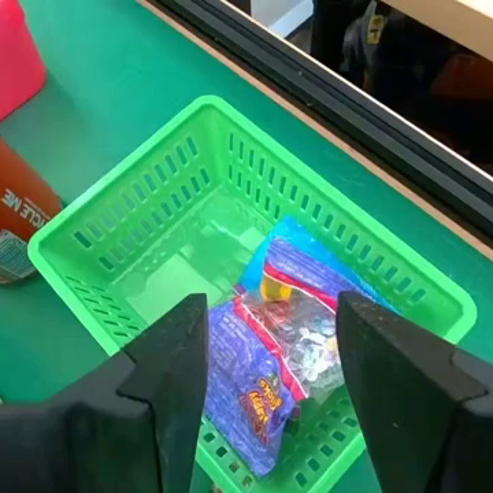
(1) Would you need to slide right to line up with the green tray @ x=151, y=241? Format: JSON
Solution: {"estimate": false}
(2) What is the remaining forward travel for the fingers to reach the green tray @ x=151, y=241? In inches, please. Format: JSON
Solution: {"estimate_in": 5.1}
